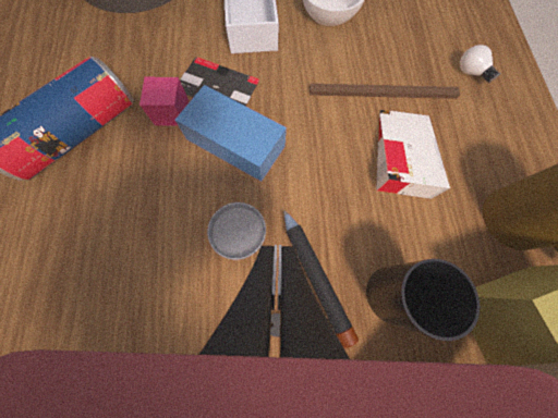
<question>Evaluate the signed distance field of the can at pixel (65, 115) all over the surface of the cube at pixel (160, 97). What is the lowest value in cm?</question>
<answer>1.8</answer>
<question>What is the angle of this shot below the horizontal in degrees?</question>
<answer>73</answer>
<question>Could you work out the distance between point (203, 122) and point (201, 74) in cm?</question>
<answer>10.0</answer>
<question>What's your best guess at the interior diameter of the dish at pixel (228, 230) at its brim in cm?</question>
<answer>5.2</answer>
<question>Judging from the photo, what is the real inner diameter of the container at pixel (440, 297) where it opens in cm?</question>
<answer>4.8</answer>
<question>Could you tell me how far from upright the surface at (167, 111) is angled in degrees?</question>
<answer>0</answer>
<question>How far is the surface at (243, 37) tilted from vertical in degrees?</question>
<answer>0</answer>
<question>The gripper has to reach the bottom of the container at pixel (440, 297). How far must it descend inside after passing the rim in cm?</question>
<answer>6.7</answer>
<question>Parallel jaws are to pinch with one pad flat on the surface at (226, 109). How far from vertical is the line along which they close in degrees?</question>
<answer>0</answer>
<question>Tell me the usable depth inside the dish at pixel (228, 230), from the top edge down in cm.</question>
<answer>0.8</answer>
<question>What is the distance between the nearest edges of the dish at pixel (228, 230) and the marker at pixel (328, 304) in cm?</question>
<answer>1.9</answer>
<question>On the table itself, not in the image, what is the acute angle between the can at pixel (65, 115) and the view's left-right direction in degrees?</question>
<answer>46</answer>
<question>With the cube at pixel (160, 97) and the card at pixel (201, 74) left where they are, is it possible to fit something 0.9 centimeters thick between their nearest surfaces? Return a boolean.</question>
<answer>False</answer>
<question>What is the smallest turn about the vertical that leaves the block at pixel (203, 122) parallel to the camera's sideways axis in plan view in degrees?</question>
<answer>31</answer>
